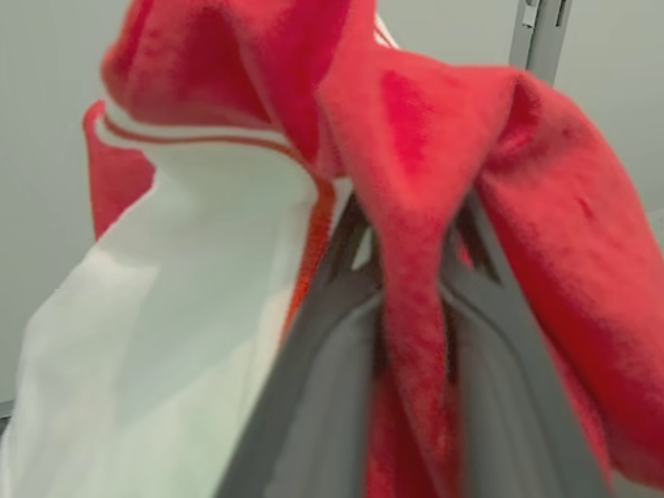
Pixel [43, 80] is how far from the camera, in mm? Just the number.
549
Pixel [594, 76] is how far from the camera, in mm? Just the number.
792
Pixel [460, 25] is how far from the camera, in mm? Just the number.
679
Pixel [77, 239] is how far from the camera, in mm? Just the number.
637
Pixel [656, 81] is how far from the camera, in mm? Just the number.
843
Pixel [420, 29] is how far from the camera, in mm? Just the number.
662
